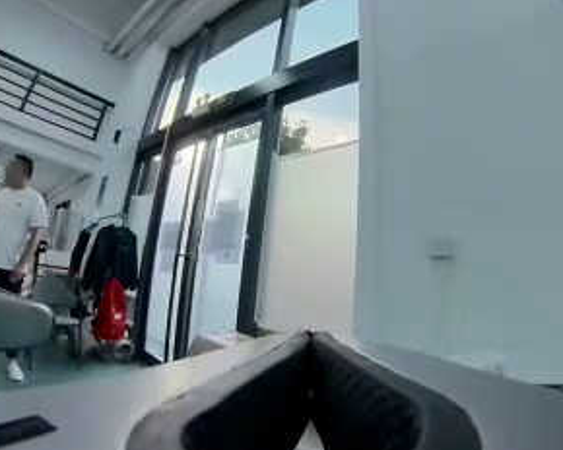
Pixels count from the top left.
Q: Along the viewing direction, how far away is pixel (433, 130)?
Options: 0.13m | 0.27m | 1.15m | 0.55m
A: 1.15m
Q: Based on this photo, what's the distance between pixel (428, 204) and pixel (278, 96)?
Options: 1.71m | 0.82m | 0.39m
A: 1.71m
Q: In this picture, how far from the camera is pixel (352, 92)?
Options: 1.91m | 4.71m | 3.00m
A: 1.91m
Q: How far into the scene is pixel (239, 0), counting from the camera?
Options: 3.37m | 2.22m
A: 3.37m
Q: From where the camera stands, is pixel (354, 94) or pixel (428, 204) closer?
Options: pixel (428, 204) | pixel (354, 94)
A: pixel (428, 204)
Q: Tell me the distance between pixel (354, 94) and pixel (239, 0).
Options: 2.84m | 12.10m | 5.86m
A: 2.84m
Q: what depth is pixel (231, 96) at
Options: 5.21m | 0.71m | 1.38m | 2.68m
A: 2.68m
Q: What's the distance from my viewpoint to pixel (278, 96)?
Options: 4.15m | 1.31m | 2.34m | 0.74m
A: 2.34m
